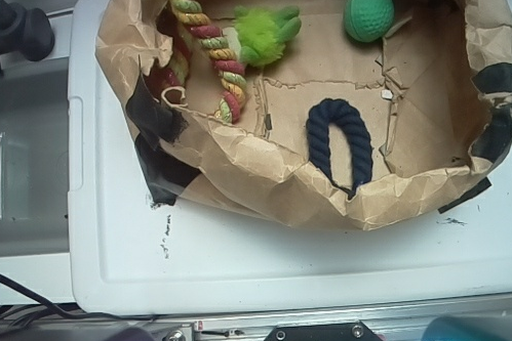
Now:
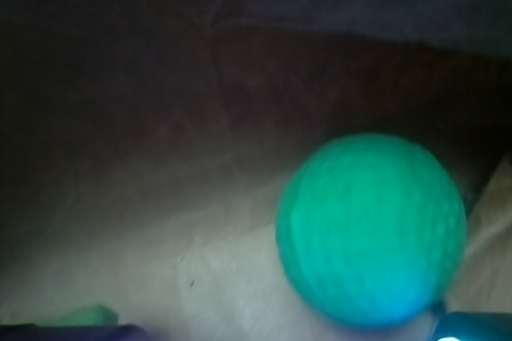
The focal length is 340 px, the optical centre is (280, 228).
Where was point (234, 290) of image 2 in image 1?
[322, 30]
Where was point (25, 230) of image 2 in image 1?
out of view
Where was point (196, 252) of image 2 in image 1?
[312, 15]
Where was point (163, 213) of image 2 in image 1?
out of view
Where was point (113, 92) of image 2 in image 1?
out of view
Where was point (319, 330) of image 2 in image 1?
[345, 47]
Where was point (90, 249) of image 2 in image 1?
[278, 4]
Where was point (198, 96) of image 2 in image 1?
out of view
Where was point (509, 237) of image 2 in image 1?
[410, 35]
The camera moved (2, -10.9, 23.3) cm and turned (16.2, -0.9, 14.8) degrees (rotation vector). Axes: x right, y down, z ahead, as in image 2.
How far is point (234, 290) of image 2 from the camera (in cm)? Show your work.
In image 1: (322, 30)
Lens distortion: too large to triangulate
Depth ≈ 9.5 cm
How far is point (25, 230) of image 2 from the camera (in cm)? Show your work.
In image 1: out of view, so can't triangulate
Depth ≈ 9.5 cm
